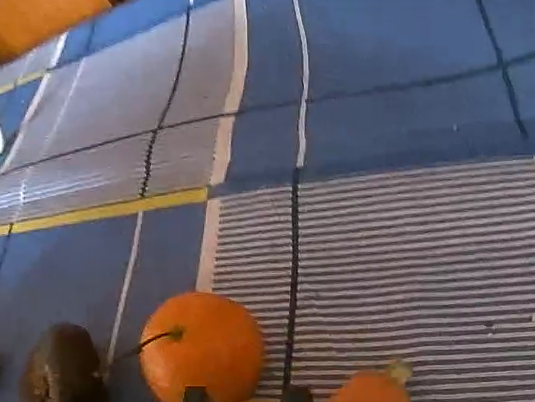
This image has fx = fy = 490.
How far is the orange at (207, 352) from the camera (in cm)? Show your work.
Real size ≈ 4.0 cm
Endpoints: (139, 347), (265, 358)
Apparent size = √((265 - 139)² + (358 - 347)²) = 126 px
Distance = focal length · real size / apparent size = 490 · 4.0 / 126 = 15.6 cm
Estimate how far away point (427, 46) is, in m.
0.195
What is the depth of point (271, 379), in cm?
16.5
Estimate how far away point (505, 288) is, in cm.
14.4
